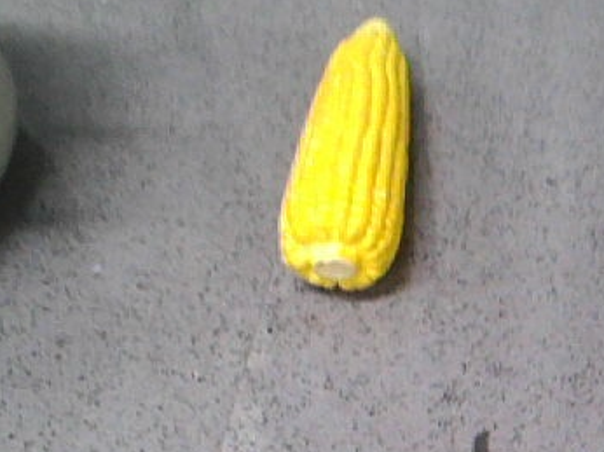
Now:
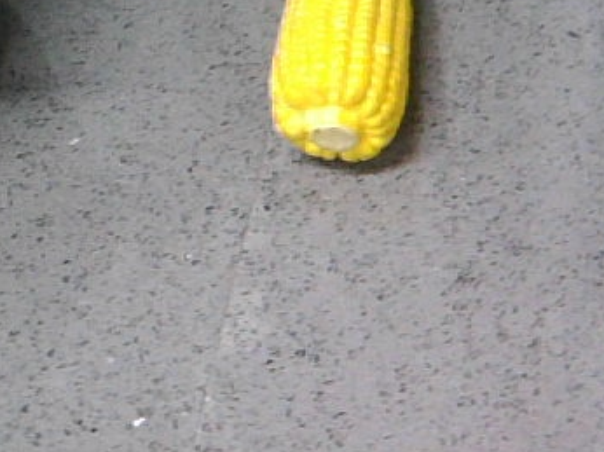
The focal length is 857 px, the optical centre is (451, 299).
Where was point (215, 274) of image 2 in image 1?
[219, 391]
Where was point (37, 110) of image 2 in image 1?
[63, 241]
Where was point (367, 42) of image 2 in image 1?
[367, 188]
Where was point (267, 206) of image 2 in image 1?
[270, 329]
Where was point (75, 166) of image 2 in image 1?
[95, 291]
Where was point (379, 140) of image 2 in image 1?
[375, 271]
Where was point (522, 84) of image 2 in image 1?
[505, 224]
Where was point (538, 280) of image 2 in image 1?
[517, 399]
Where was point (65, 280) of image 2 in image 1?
[79, 394]
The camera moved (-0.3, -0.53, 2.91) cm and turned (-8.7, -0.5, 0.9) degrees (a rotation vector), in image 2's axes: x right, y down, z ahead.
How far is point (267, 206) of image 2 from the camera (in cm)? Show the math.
Same point in image 1: (270, 329)
Lens distortion: small
With the camera's turn undone = (270, 329) rotated by (8.7, 0.5, -0.9) degrees = (276, 201)
Parallax in x = 276 - 267 = 9 px, too small to triangulate
Depth by eye ≈ 33.1 cm
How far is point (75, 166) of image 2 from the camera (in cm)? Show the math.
Same point in image 1: (95, 291)
Lens distortion: small
With the camera's turn undone = (95, 291) rotated by (8.7, 0.5, -0.9) degrees = (98, 166)
Parallax in x = 98 - 75 = 23 px
Pixels from centre = 98 - 451 = -353 px
Depth = (focal length · move right - pixels from centre · move ahead) / parallax = (857 · (-0.3) - (-353) · 2.91) / 23 = (-257.1 - (-1027.23)) / 23 = 770.13 / 23 = 33.5 cm
